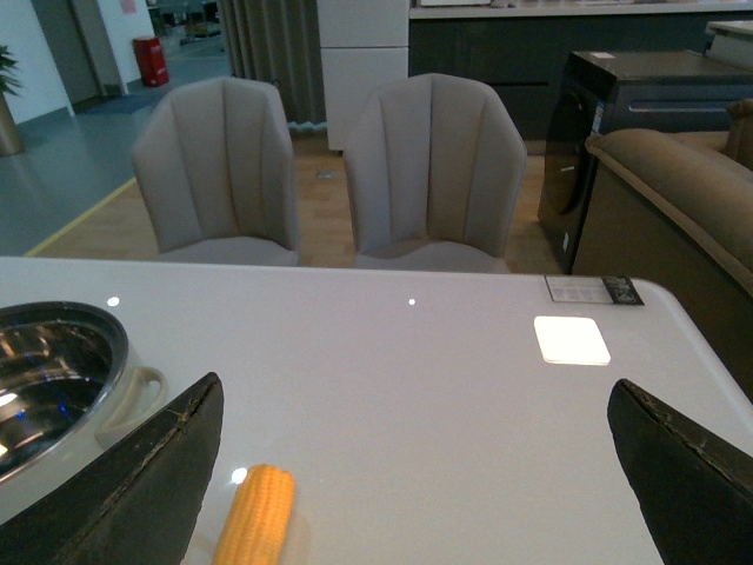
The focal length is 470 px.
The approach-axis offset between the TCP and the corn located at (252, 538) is 14 cm.
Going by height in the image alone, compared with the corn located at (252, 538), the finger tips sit higher.
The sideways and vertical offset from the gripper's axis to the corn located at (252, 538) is 10 cm to the left and 28 cm down.
